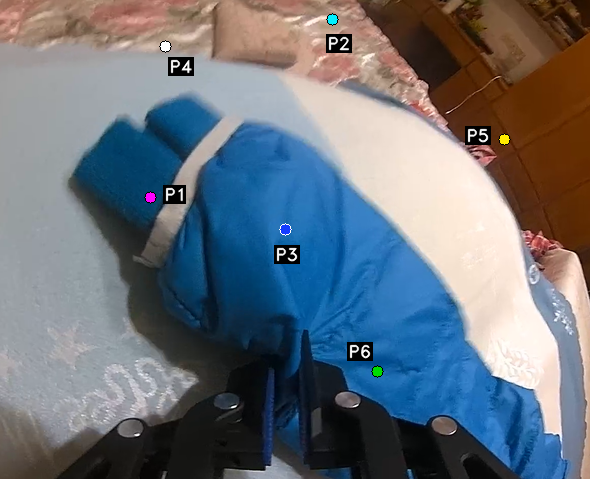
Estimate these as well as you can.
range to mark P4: 581mm.
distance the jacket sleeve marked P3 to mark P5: 2161mm.
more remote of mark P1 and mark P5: Mark P5.
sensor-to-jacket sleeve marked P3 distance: 105mm.
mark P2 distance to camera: 1087mm.
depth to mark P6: 135mm.
